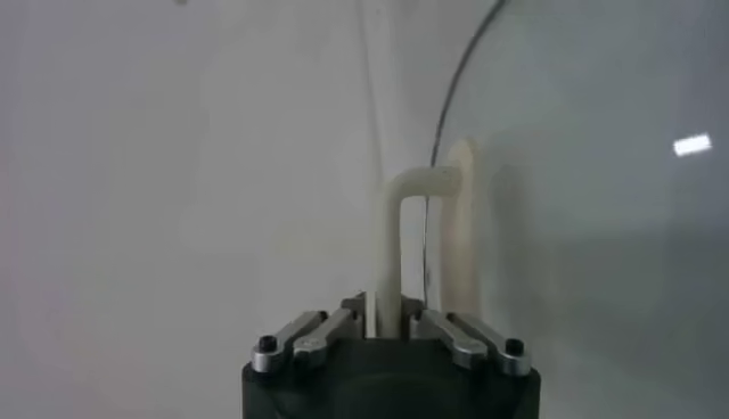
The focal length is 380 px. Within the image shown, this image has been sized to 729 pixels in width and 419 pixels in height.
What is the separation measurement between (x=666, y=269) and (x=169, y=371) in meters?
0.56

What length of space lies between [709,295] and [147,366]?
57.8cm

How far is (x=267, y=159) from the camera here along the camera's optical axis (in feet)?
1.83

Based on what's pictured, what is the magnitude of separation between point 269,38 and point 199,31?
0.10 metres

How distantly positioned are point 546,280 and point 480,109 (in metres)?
0.14

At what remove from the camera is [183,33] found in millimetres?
555

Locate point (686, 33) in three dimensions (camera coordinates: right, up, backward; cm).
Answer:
(11.8, 6.7, -13.7)

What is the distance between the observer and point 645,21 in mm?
152

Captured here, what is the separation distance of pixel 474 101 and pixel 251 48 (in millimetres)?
411

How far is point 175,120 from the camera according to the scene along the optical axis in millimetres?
540

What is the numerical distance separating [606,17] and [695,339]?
142 mm

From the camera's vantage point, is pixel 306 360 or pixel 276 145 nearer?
pixel 306 360

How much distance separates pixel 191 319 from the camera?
0.52 m

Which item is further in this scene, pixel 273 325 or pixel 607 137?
pixel 273 325

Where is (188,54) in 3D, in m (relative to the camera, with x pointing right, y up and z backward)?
(-0.261, 0.239, -0.554)

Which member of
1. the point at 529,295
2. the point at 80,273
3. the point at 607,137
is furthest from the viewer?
the point at 80,273

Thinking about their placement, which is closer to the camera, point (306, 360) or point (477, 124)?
point (306, 360)

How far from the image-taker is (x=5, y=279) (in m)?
0.47

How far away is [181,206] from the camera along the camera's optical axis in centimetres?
52.8

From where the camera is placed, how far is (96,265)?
1.631 feet

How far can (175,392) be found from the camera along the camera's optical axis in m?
0.50

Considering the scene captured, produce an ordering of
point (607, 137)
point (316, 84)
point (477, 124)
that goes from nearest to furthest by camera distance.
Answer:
point (607, 137) → point (477, 124) → point (316, 84)

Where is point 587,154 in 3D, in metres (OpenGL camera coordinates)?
(0.113, 0.031, -0.190)
